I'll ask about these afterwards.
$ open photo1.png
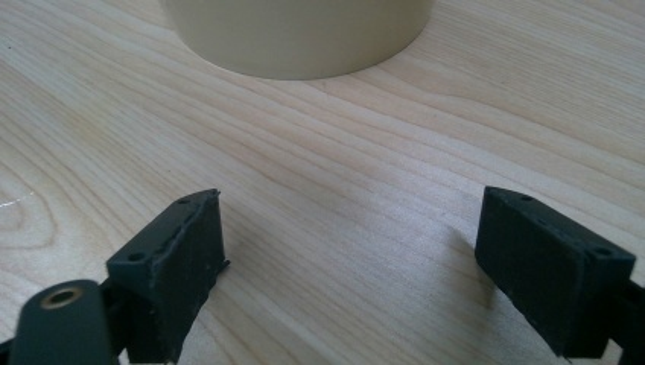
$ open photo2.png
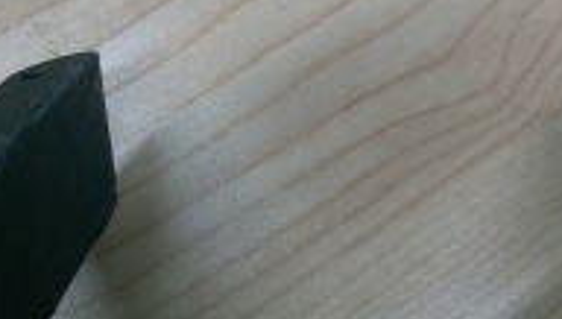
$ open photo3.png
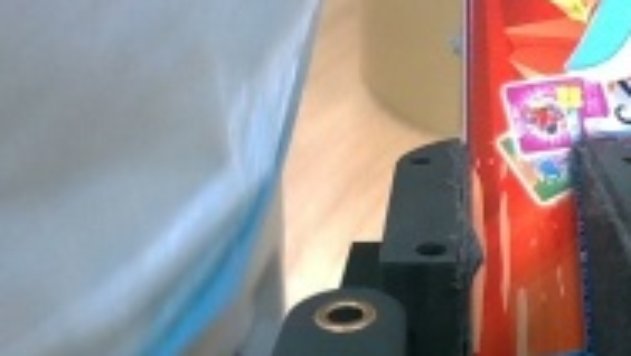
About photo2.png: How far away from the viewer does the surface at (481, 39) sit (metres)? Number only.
0.108
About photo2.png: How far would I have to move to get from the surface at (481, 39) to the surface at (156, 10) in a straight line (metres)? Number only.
0.058
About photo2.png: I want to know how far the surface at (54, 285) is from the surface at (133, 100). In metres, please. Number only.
0.039
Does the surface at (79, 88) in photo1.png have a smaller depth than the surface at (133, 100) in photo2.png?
no
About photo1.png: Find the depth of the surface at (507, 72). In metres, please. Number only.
0.141
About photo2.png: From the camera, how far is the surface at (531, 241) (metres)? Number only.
0.096
